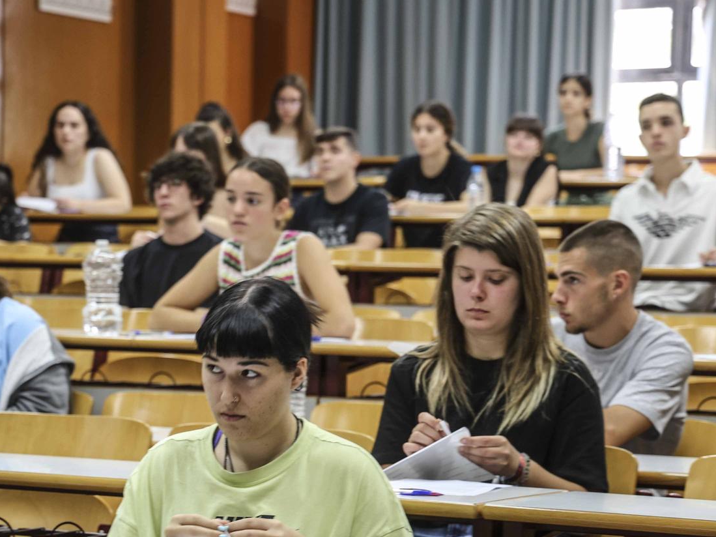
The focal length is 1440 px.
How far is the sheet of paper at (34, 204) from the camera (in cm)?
787.1
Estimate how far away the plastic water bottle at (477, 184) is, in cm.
820.3
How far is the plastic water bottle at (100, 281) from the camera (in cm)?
585.5
